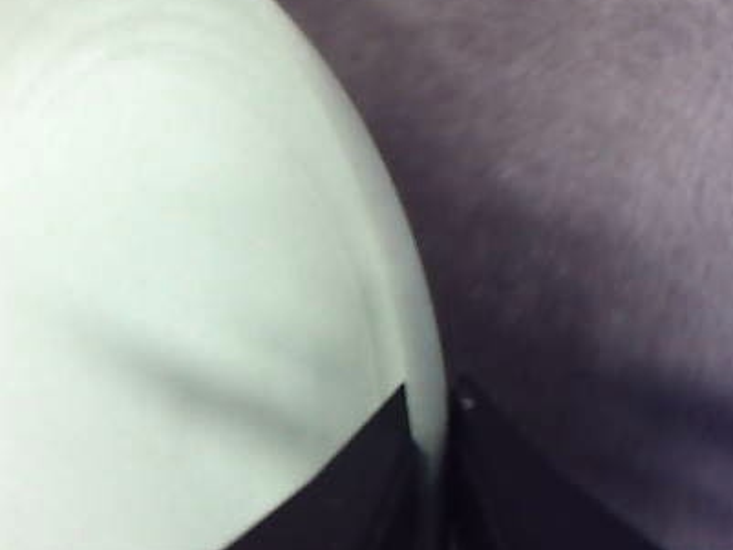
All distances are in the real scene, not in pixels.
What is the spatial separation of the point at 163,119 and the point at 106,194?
1.05 inches

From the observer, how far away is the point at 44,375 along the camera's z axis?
219 mm

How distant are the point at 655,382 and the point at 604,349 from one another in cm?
1.1

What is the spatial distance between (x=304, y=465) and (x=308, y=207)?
52mm

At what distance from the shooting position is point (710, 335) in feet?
0.485

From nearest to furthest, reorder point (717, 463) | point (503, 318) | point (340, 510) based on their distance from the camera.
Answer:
point (340, 510) < point (717, 463) < point (503, 318)

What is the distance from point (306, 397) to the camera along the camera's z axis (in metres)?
0.170

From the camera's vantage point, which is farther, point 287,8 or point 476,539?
point 287,8

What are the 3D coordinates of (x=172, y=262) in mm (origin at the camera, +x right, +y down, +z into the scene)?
(-43, -3, 192)

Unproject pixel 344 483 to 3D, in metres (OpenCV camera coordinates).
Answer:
(-0.002, 0.024, 0.097)

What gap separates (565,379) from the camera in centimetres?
16.2

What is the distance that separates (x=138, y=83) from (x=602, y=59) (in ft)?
0.334

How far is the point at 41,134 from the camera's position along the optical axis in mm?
210

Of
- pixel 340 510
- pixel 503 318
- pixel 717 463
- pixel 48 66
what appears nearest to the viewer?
pixel 340 510

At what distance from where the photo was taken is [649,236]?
0.505 ft

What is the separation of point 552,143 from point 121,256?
10.5 centimetres

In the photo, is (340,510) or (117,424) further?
(117,424)

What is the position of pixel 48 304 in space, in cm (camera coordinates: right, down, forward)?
(-7.9, 0.7, 21.7)

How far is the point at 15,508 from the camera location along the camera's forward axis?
21.8 centimetres

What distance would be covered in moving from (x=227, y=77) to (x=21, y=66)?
0.063m

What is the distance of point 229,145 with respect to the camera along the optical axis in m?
0.177

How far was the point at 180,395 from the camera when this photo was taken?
0.194m

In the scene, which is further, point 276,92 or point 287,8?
point 287,8
